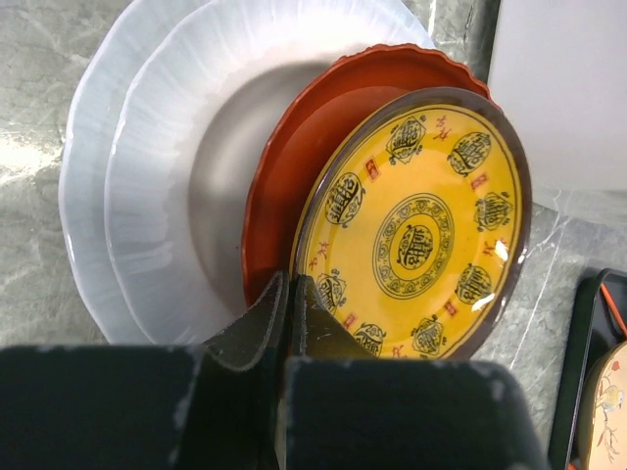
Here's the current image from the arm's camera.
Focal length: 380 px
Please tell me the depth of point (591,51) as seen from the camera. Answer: ~221 mm.
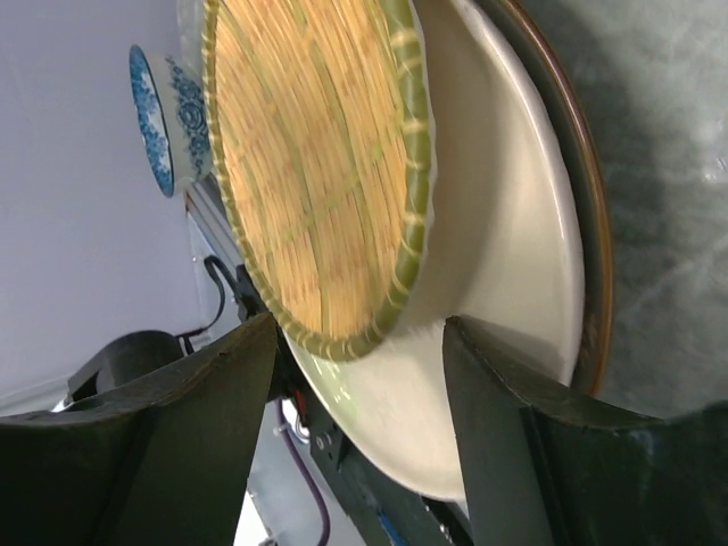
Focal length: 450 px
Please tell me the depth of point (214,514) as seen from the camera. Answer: ~93 mm.
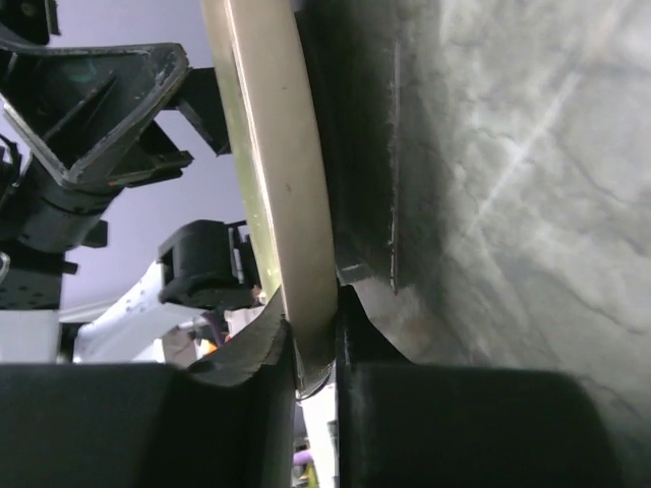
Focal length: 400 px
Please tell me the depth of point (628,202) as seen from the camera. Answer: ~43 mm.
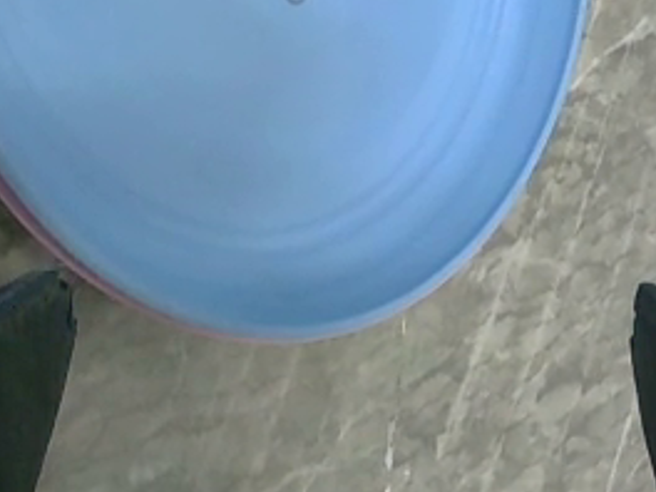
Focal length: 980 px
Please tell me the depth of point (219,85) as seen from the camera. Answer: ~224 mm.
